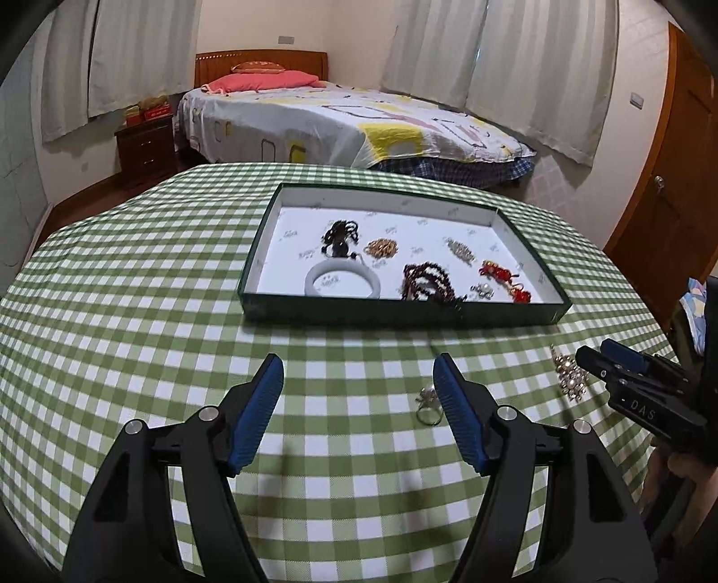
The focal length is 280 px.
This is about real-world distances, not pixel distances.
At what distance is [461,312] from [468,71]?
6.397 feet

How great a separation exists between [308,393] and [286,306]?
0.066 m

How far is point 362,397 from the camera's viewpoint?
18.2cm

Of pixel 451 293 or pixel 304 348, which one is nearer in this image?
pixel 304 348

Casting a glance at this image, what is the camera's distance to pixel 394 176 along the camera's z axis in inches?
21.71

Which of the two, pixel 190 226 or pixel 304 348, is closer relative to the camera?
pixel 304 348

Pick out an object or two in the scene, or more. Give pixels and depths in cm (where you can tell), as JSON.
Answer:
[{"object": "green tray", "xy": [395, 310], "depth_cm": 21.2}, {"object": "little ring", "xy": [429, 406]}]

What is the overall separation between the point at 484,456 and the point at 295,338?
0.172m

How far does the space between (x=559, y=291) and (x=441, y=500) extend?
0.829ft

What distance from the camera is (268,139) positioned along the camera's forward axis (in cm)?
77.2

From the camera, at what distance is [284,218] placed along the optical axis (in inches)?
13.09

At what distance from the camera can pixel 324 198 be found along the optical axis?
1.169 feet

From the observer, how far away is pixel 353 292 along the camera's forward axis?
0.254 metres

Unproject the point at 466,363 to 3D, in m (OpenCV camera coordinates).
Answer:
(0.089, 0.062, 0.212)

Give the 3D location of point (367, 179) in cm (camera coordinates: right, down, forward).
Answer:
(1.7, -21.6, 51.4)

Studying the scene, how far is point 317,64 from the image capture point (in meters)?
2.083

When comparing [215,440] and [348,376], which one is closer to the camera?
[215,440]

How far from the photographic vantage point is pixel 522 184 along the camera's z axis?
4.911ft
